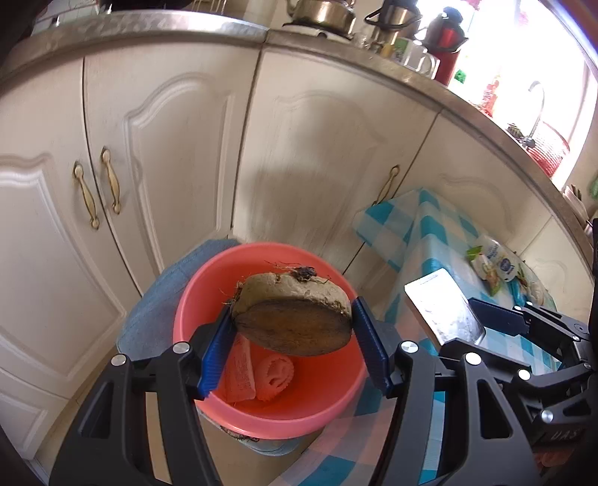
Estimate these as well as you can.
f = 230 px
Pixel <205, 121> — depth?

Somewhere near 16.3 inches.

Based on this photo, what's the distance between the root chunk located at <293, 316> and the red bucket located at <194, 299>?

Straight line: 6.7 inches.

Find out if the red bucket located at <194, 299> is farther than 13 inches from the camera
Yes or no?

No

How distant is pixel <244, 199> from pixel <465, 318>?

roughly 26.8 inches

